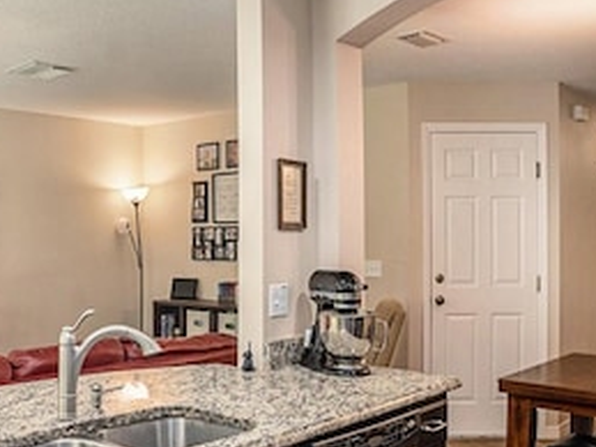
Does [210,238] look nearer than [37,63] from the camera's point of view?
No

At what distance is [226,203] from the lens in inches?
258

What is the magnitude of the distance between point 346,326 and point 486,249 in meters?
3.23

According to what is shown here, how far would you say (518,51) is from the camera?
4.88m

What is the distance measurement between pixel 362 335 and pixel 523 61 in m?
3.00

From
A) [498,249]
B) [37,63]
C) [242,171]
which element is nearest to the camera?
[242,171]

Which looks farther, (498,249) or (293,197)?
(498,249)

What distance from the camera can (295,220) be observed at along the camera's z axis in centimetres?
294

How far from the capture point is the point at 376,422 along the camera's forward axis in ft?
7.63

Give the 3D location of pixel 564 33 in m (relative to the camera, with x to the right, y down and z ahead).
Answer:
(1.39, -1.02, 4.50)

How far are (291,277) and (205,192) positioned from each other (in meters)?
3.86

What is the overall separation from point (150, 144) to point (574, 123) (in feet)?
11.6

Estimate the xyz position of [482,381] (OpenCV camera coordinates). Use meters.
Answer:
(1.26, 1.14, 5.72)

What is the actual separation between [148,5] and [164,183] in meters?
3.61

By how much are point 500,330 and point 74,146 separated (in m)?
3.77

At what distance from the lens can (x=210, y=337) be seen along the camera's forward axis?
3370mm

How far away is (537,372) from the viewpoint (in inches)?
147

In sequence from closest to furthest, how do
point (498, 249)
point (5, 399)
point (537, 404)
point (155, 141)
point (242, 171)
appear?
point (5, 399), point (242, 171), point (537, 404), point (498, 249), point (155, 141)

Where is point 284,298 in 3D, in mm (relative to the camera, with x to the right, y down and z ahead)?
(-68, 288, 2876)

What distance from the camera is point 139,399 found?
219cm

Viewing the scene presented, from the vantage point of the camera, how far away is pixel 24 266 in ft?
19.7

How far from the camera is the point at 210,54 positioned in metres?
4.42

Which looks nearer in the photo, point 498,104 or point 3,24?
point 3,24
